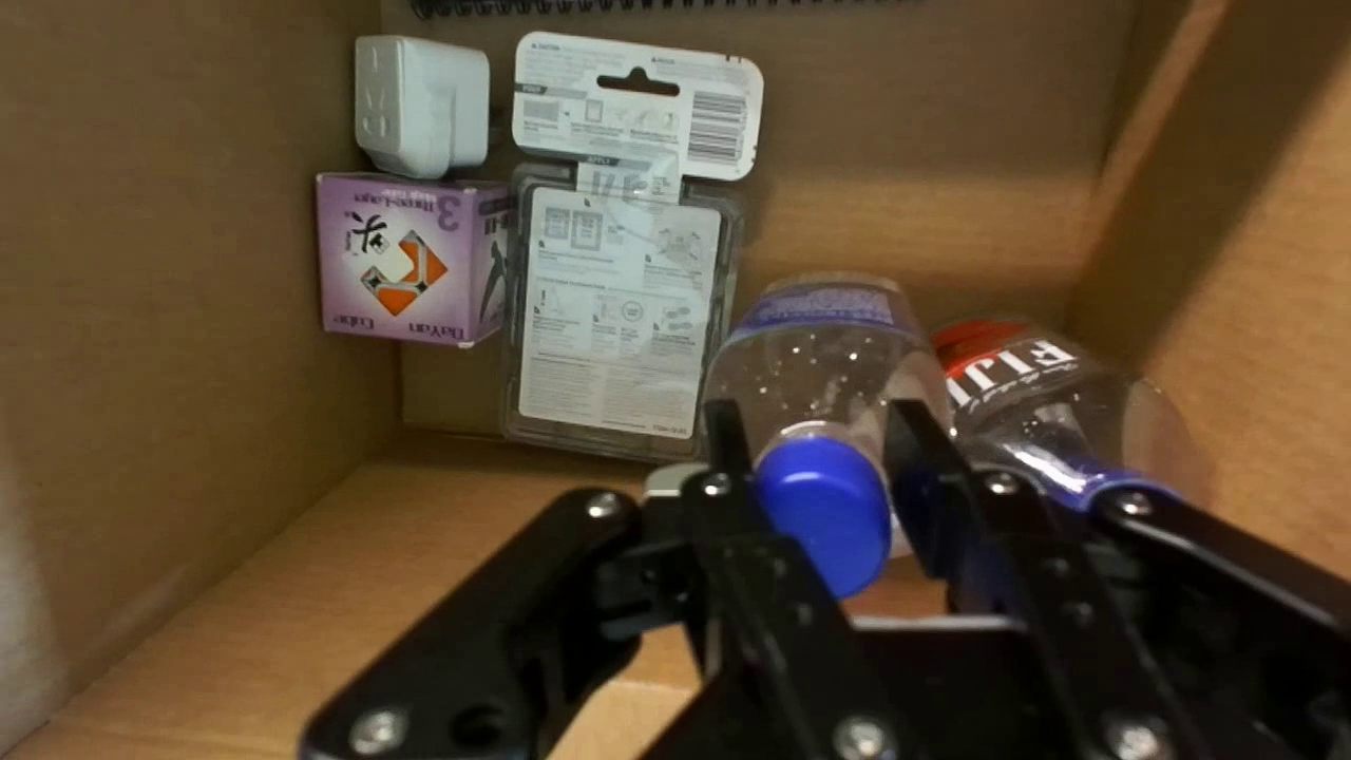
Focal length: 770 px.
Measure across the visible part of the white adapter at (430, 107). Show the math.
Actual span ≈ 5.5 cm
Endpoints: (355, 106), (489, 108)
Apparent span = √((489 − 355)² + (108 − 106)²) = 134 px
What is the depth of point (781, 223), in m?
0.338
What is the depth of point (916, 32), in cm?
31.0
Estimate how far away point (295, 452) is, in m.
0.297
